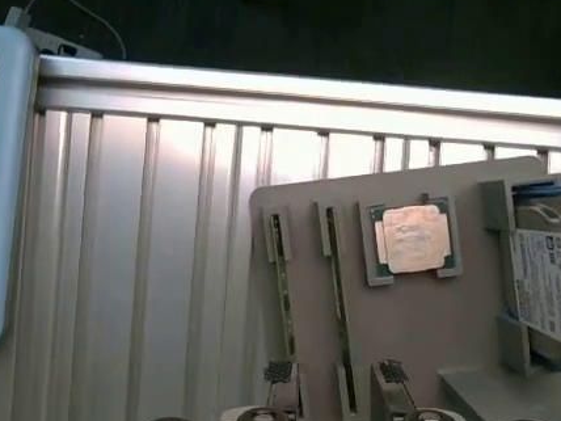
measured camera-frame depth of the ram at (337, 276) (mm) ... 341
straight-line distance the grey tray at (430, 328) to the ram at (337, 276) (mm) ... 79
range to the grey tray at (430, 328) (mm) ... 356
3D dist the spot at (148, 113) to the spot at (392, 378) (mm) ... 287
